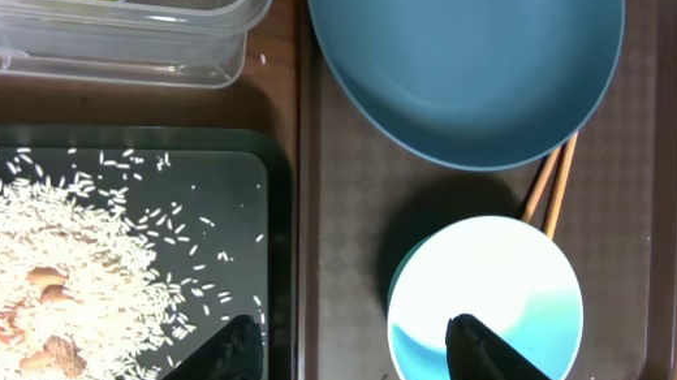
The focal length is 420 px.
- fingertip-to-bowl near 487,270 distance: 211 millimeters
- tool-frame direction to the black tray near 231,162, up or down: down
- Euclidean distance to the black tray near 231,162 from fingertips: 174 millimeters
